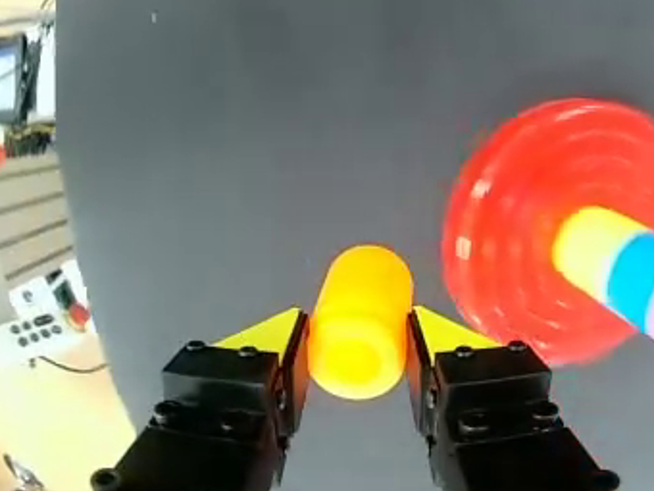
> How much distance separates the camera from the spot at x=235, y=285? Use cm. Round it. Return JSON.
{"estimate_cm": 25}
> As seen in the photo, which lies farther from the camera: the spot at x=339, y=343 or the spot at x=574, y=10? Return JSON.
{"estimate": "spot at x=574, y=10"}
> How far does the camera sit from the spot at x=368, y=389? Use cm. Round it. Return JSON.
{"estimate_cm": 11}
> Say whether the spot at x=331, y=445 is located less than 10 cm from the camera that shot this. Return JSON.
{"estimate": false}
